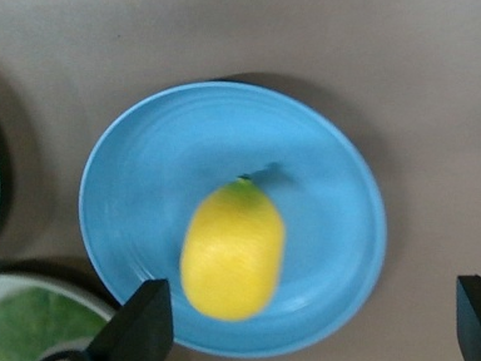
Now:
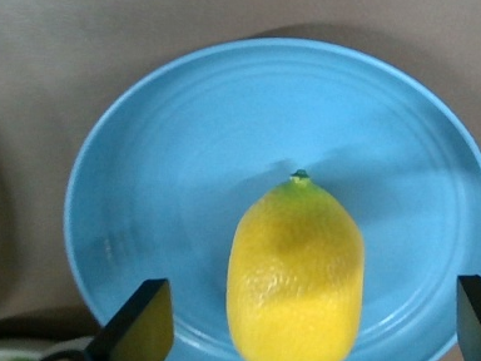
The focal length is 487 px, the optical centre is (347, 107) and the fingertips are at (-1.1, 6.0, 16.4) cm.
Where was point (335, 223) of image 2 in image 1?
[262, 214]
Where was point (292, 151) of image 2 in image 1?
[244, 159]
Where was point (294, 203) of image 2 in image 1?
[236, 197]
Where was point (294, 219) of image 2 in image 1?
[234, 208]
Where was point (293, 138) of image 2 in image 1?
[246, 150]
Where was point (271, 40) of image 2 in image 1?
[232, 83]
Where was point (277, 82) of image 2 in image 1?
[237, 110]
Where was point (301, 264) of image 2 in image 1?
[234, 239]
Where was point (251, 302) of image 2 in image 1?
[197, 260]
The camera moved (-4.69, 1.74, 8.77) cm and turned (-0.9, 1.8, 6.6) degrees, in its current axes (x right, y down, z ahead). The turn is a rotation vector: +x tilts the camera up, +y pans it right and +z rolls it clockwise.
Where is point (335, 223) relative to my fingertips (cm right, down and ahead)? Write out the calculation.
Same point in image 1: (262, 214)
Lens distortion: small
Corrected for the turn = (262, 214) rotated by (0.9, -1.8, -6.6) degrees = (259, 217)
Shift in x = 259 - 335 = -76 px
Pixels from centre = 259 - 347 = -88 px
Depth = (focal length · move right - pixels from centre · move ahead) / shift = (487 · (-4.69) - (-88) · 8.77) / (-76) = (-2284.03 - (-771.76)) / (-76) = -1512.27 / (-76) = 19.9 cm
Right of the camera = (x - centre x) · depth / focal length = (335 - 347) · 19.9 / 487 = -0.5 cm
Down from the camera = (y - centre y) · depth / focal length = (223 - 107) · 19.9 / 487 = 4.7 cm
Offset = (right, down, depth) - fingertips = (-0.5, 4.7, 19.9) - (-1.1, 6.0, 16.4) = (0.6, -1.3, 3.5) cm
Would closing now pinch that exact spot? no
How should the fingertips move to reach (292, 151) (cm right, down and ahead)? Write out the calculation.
Same point in image 1: (244, 159)
Lens distortion: small
Corrected for the turn = (244, 159) rotated by (0.9, -1.8, -6.6) degrees = (234, 164)
Shift in x = 234 - 292 = -58 px
Pixels from centre = 234 - 347 = -113 px
Depth = (focal length · move right - pixels from centre · move ahead) / shift = (487 · (-4.69) - (-113) · 8.77) / (-58) = (-2284.03 - (-991.01)) / (-58) = -1293.02 / (-58) = 22.3 cm
Right of the camera = (x - centre x) · depth / focal length = (292 - 347) · 22.3 / 487 = -2.5 cm
Down from the camera = (y - centre y) · depth / focal length = (151 - 107) · 22.3 / 487 = 2.0 cm
Offset = (right, down, depth) - fingertips = (-2.5, 2.0, 22.3) - (-1.1, 6.0, 16.4) = (-1.4, -4.0, 5.9) cm
Would closing now pinch that exact spot? no
